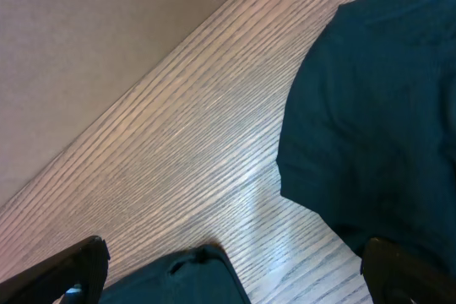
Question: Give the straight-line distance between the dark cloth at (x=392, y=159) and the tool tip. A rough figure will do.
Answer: The gap is 18 centimetres.

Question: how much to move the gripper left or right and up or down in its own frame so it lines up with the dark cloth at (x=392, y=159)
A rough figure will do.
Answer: Move the gripper 13 centimetres right and 3 centimetres down.

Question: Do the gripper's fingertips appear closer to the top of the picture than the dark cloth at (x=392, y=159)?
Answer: No.

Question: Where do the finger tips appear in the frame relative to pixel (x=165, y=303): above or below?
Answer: The finger tips appear above pixel (x=165, y=303) in the frame.

